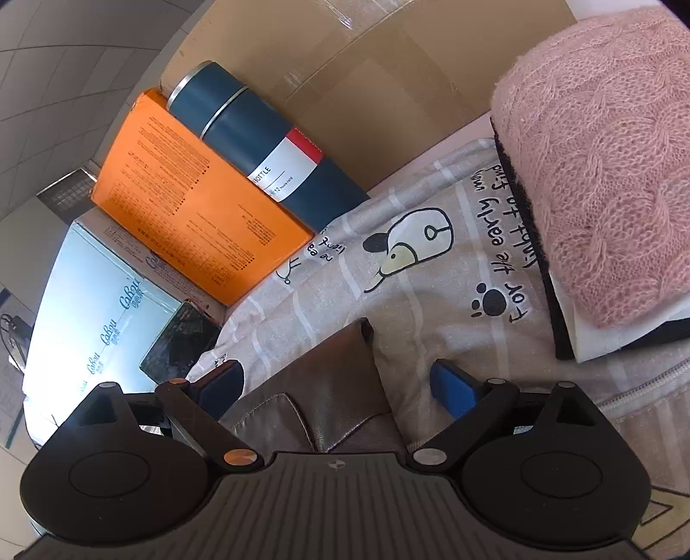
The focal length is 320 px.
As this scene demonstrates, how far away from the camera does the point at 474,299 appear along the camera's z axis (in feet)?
0.478

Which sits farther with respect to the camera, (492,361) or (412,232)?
(412,232)

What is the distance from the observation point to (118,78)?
232.6cm

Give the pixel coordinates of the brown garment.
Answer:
[328,388]

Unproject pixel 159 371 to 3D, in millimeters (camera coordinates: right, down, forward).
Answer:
(-265, 129, 428)

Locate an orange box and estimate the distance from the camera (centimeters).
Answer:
(190,203), 35.5 centimeters

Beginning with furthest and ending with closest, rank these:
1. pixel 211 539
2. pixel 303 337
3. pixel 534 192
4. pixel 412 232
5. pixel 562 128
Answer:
pixel 303 337, pixel 412 232, pixel 534 192, pixel 562 128, pixel 211 539

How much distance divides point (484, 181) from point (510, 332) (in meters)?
0.096

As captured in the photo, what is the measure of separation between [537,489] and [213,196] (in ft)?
1.254

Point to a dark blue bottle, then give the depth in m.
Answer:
[259, 142], 0.247 m

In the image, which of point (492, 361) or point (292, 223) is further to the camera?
point (292, 223)

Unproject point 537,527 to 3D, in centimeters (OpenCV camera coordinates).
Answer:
(3.2, 3.8, 3.2)

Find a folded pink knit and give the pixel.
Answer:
[604,172]

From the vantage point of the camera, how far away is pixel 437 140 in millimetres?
296

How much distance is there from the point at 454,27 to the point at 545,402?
1.007 feet

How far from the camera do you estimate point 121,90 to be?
257.4 cm

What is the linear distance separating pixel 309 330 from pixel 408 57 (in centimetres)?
25.9

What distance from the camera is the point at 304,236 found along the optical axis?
0.375 meters

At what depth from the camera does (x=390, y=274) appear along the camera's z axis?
187 millimetres

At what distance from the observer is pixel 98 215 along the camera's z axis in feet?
1.164

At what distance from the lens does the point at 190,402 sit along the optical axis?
7.8 centimetres
